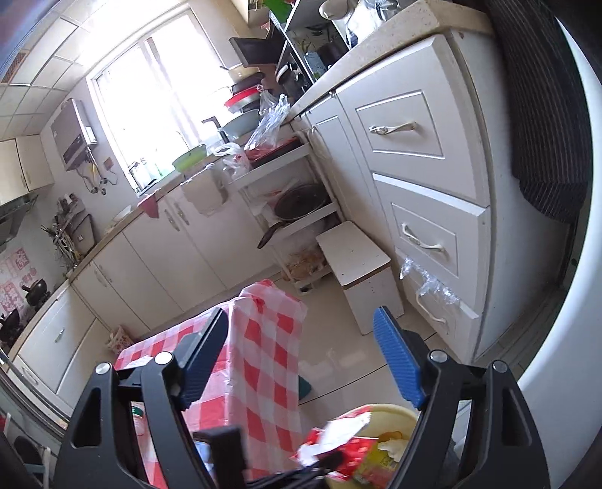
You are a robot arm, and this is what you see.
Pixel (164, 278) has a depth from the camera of 1221mm.
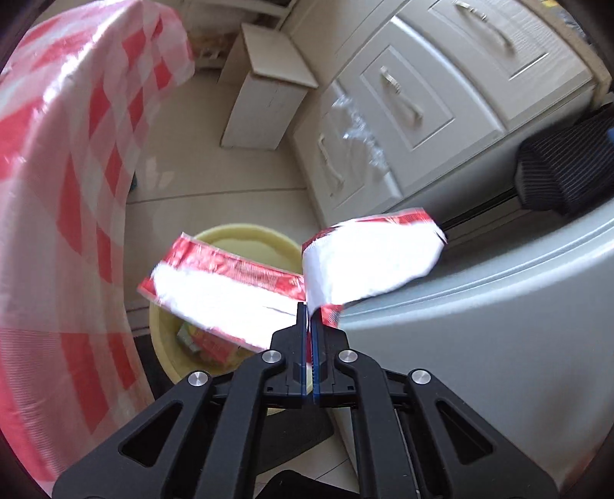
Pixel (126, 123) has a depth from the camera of 224mm.
